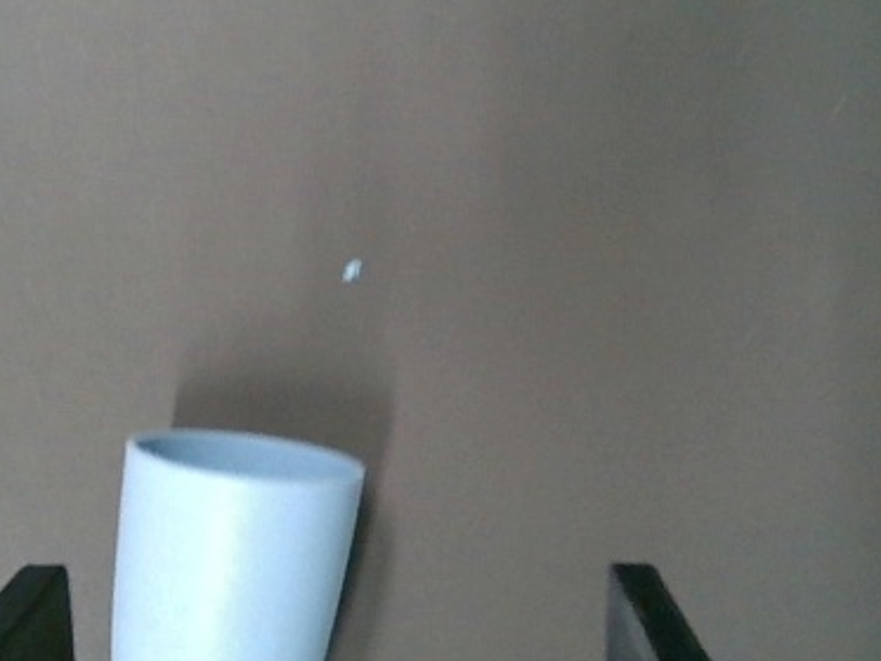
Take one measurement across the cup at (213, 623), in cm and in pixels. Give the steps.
Physical span ≈ 6.8 cm
Edge pixels: (111, 612), (332, 636)
Span in the image = √((332 − 111)² + (636 − 612)²) = 222 px
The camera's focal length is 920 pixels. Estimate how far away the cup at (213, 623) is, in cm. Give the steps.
Distance = focal length × physical span / span in the image = 920 × 6.8 / 222 = 28.2 cm
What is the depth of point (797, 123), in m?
0.391
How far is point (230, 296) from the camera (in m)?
0.349
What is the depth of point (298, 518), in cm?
26.8
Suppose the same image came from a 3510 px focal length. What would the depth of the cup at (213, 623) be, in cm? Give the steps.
Distance = focal length × physical span / span in the image = 3510 × 6.8 / 222 = 107.5 cm
